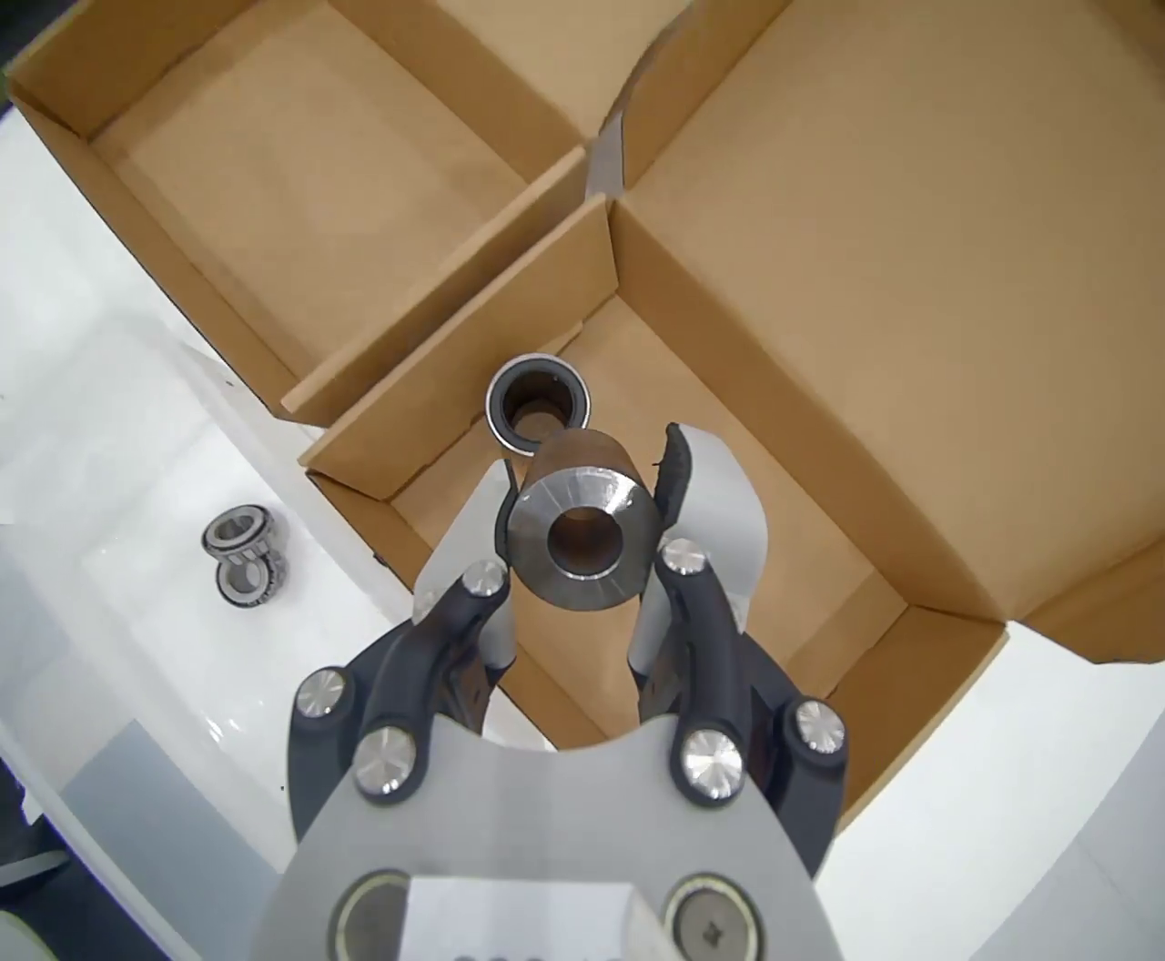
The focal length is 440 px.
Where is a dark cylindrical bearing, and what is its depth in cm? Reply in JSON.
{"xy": [535, 395], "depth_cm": 24.4}
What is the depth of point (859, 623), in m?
0.275
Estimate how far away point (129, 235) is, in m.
0.223
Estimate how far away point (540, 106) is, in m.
0.228
